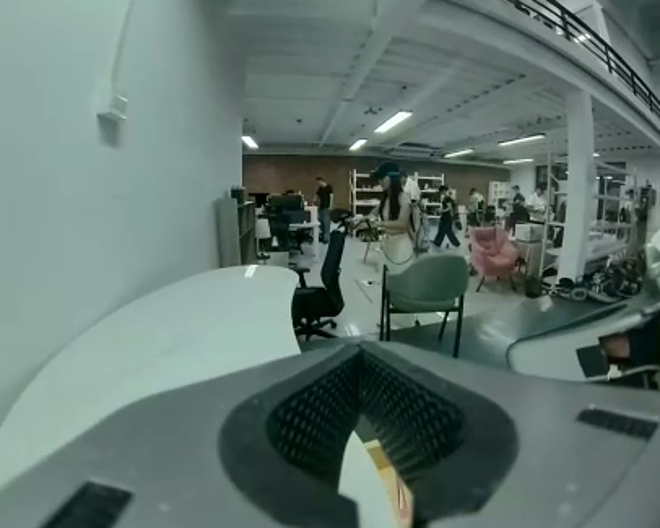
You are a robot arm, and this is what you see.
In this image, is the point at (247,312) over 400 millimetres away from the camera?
Yes

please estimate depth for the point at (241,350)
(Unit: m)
Approximately 0.515 metres.

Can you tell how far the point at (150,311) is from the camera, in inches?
About 25.3 inches.

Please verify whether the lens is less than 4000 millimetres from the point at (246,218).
Yes

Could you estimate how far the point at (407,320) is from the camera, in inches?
About 89.6 inches from the camera.

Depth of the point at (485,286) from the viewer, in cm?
Roughly 314.4 centimetres from the viewpoint.

